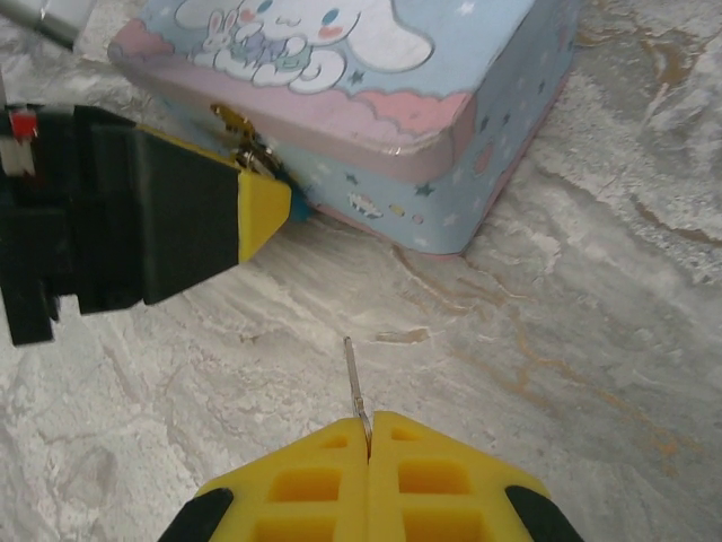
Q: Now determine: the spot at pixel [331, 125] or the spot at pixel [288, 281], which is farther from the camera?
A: The spot at pixel [288, 281] is further away.
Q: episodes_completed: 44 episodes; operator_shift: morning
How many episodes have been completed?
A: A total of 44 episodes have been completed.
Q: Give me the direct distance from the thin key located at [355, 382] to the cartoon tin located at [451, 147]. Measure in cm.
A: The distance is about 11.3 cm.
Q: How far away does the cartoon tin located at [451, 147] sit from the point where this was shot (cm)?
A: Maybe 12.0 cm.
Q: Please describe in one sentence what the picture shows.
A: A yellow gripper holds a thin metal key over a marbled surface, while a second black and yellow gripper is positioned at the clasp of a pastel box decorated with cartoon characters.
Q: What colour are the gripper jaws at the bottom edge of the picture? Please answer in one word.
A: Yellow
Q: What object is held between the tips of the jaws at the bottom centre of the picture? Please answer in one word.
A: Key
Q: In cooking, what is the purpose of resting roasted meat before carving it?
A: To help it retain its juices.
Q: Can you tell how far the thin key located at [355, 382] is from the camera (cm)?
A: Maybe 19.3 cm.
